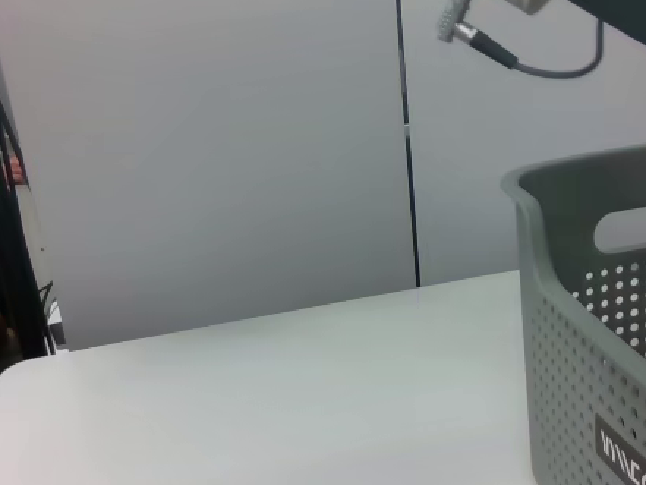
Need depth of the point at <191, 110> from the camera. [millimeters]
880
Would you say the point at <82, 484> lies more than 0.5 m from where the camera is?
yes
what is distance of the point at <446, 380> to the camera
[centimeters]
68.2
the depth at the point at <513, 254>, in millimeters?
975
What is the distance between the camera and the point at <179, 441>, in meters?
0.646
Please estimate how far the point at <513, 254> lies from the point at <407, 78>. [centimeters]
22.9
